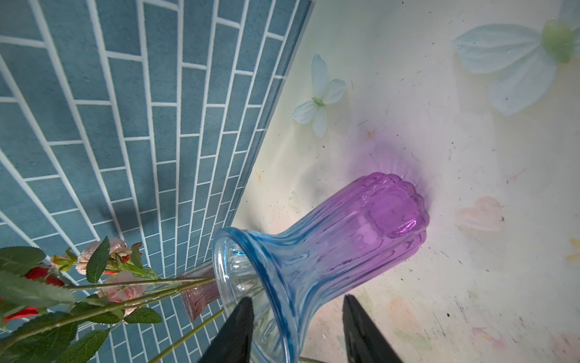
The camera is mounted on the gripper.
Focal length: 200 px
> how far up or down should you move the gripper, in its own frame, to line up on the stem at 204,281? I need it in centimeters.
down 26.9 centimetres
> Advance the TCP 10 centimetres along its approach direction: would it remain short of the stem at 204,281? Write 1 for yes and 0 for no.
1
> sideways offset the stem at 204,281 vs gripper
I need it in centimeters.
left 18.7 centimetres
